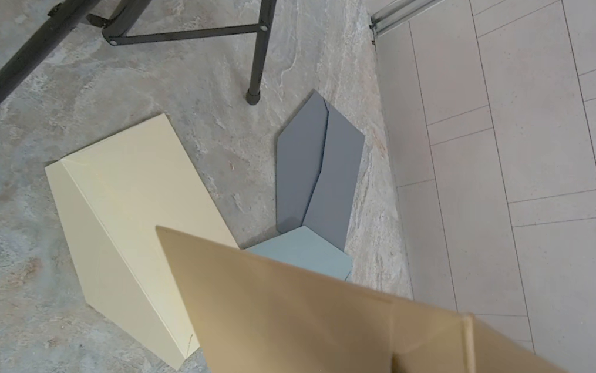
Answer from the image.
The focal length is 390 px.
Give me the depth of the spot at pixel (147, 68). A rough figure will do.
About 17 inches.
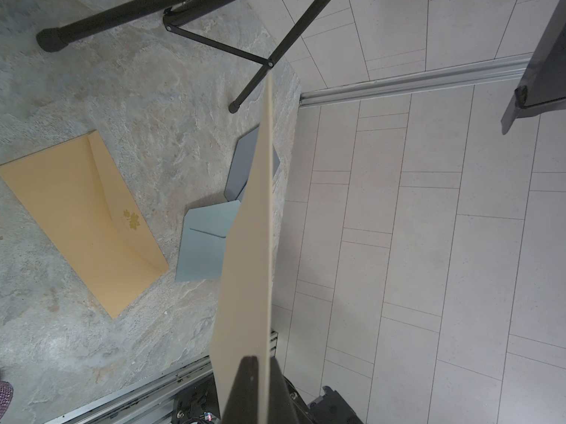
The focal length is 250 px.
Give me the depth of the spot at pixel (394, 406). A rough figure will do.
About 26 inches.
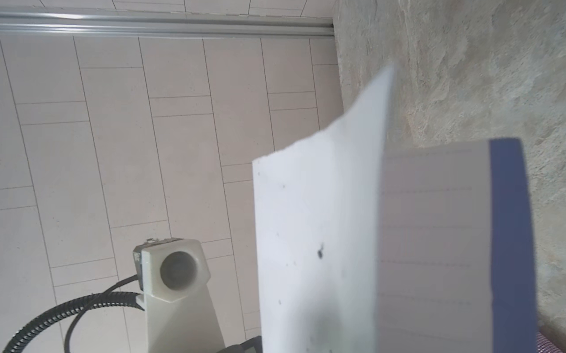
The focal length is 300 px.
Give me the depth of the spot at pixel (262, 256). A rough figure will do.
About 5 inches.
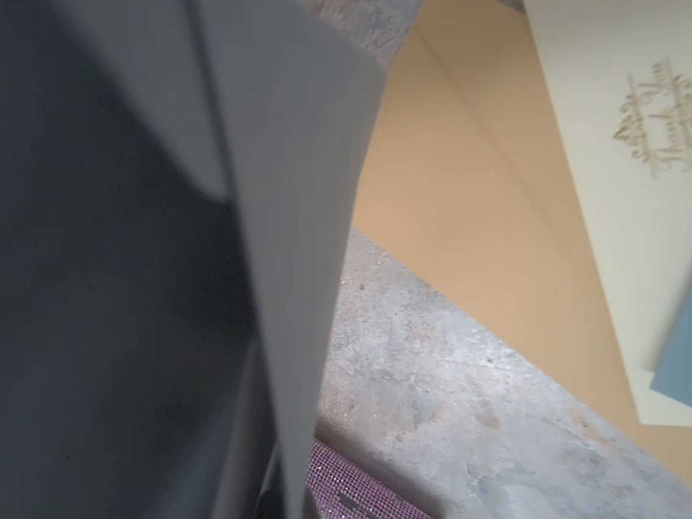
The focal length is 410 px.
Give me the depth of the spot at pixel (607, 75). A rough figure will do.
About 7 inches.
